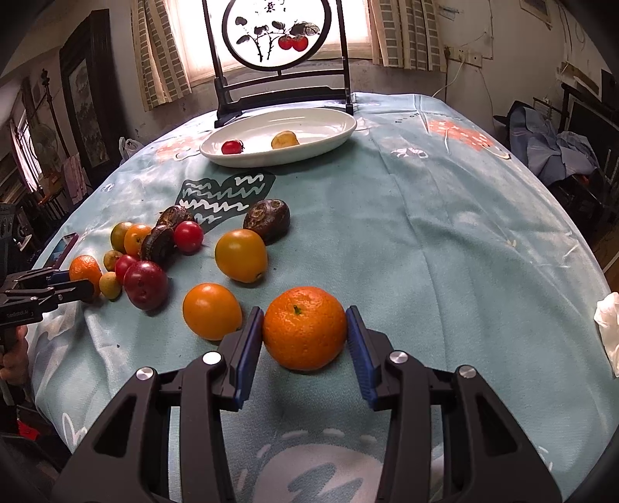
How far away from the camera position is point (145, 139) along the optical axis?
4.192ft

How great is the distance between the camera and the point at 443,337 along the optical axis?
0.386 ft

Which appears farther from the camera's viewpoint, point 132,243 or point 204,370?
point 132,243

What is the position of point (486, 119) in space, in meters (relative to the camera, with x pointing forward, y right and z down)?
(0.858, 0.977, -0.719)

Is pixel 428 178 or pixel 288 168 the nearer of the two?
pixel 428 178

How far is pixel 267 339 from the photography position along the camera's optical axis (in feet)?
0.358

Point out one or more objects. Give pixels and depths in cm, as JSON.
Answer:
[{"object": "tangerine", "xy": [304, 333], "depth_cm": 10.2}]

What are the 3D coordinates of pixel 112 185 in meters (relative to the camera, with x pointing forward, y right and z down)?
(0.389, -0.437, -0.150)

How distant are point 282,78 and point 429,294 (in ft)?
1.998

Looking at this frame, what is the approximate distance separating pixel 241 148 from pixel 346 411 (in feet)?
1.156

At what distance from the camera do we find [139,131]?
48.69 inches

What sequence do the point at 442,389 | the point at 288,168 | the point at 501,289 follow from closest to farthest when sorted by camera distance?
the point at 442,389, the point at 501,289, the point at 288,168

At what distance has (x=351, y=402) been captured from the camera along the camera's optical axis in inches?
4.14

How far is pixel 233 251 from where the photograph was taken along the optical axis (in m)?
0.158

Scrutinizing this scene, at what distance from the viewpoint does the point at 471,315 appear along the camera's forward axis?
12.1 centimetres

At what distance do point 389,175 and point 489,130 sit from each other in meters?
1.263

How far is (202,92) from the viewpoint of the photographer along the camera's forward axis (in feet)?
3.458

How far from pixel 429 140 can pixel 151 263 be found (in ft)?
1.269
